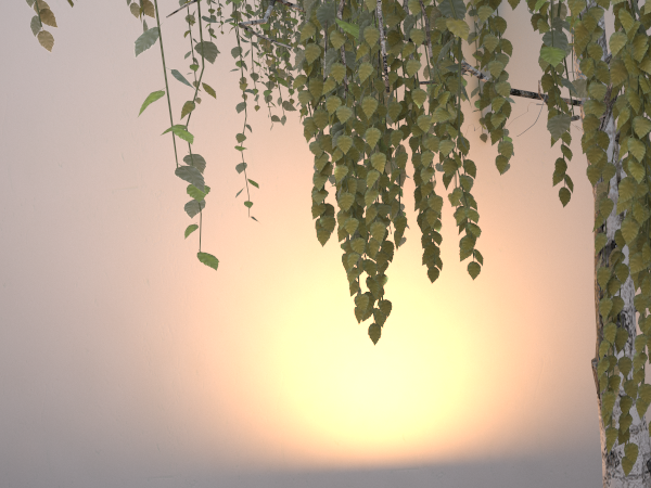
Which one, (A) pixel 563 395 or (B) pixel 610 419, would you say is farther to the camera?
(A) pixel 563 395

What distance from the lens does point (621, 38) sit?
79cm

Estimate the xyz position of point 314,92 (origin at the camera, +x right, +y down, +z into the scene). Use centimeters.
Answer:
(-1, -18, 118)

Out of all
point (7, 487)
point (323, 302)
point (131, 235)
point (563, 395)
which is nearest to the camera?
point (563, 395)

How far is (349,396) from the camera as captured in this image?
278 cm

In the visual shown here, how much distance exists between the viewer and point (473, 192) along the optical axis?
256 cm

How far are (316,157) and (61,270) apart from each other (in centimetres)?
215

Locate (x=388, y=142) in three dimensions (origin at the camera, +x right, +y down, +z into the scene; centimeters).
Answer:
(8, -14, 133)

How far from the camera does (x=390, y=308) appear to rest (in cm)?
131

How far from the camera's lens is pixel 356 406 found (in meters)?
2.77

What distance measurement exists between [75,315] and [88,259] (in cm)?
18

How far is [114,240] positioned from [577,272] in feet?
4.64

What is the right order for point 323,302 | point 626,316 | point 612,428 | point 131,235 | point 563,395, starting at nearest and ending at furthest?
point 612,428
point 626,316
point 563,395
point 323,302
point 131,235

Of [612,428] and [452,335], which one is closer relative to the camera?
[612,428]

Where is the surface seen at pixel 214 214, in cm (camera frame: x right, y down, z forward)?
(-30, -8, 294)

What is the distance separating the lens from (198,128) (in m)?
2.95

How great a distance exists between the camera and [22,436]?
331 cm

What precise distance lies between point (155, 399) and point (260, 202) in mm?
696

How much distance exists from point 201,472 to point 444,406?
2.65 feet

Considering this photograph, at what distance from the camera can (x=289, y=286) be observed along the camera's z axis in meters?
2.85

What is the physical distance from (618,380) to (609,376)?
0.02m

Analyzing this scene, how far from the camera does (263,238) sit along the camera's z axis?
2.87 m

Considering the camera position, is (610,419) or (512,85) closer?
(610,419)
